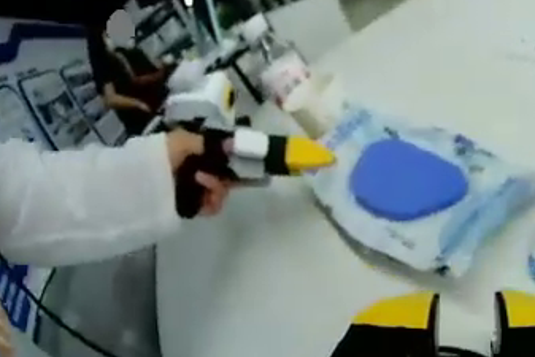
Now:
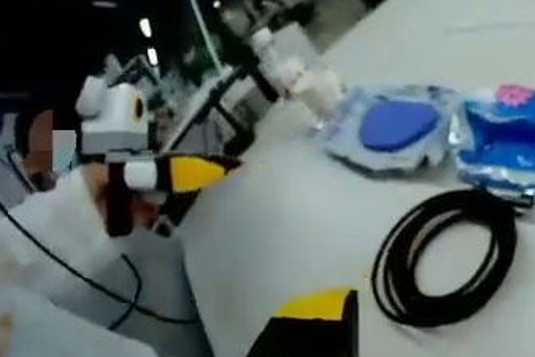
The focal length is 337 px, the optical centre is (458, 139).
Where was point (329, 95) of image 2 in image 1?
[325, 119]
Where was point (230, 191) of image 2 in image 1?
hidden
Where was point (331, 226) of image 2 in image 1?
[299, 302]
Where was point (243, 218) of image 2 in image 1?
[215, 235]
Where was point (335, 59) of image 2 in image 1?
[356, 49]
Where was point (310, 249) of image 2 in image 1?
[272, 324]
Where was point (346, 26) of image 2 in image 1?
[387, 0]
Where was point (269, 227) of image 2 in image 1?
[236, 264]
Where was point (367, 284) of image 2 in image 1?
out of view
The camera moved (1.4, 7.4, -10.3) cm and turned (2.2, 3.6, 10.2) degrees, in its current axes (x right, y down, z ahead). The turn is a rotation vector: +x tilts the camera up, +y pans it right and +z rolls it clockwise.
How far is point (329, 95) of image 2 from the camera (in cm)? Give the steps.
Match in image 1: (325, 119)
Lens distortion: too large to triangulate
Depth by eye ≈ 41.6 cm
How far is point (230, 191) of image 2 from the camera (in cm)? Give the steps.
Match in image 1: hidden, so can't triangulate
Depth by eye ≈ 50.6 cm
